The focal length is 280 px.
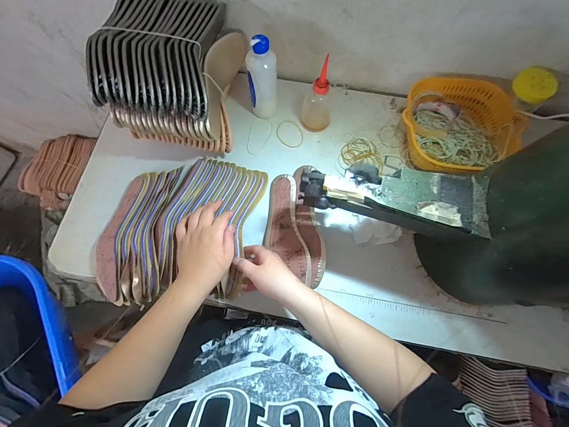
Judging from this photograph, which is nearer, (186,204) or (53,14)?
(186,204)

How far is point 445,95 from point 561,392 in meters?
1.026

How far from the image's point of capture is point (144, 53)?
1.339 ft

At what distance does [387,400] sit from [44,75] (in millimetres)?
1136

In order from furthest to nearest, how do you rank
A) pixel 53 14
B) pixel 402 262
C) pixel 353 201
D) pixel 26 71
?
1. pixel 26 71
2. pixel 53 14
3. pixel 402 262
4. pixel 353 201

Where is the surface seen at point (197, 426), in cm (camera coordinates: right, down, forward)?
(-6.7, 16.5, 21.2)

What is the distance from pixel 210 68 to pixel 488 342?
70.2 centimetres

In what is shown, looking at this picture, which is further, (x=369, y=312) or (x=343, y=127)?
(x=343, y=127)

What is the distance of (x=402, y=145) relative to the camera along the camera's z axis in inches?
23.37

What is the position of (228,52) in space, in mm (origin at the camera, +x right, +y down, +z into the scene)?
(-110, -314, 538)

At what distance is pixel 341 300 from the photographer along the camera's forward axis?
51.6 centimetres

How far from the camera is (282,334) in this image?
0.406m

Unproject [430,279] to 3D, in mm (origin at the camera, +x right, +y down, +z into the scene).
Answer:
(274, 125, 517)

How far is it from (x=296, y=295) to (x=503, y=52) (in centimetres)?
56.8

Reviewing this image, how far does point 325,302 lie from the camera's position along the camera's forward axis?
39.8cm

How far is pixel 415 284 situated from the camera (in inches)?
20.26

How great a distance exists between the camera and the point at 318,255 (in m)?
0.505

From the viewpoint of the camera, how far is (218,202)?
0.488 meters

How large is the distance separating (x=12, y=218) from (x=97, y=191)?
4.159 ft

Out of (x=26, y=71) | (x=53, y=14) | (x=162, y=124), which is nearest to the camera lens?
(x=162, y=124)

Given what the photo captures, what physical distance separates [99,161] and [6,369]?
1.376 ft

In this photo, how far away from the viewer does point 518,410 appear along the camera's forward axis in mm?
813

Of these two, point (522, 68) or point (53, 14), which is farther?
point (53, 14)
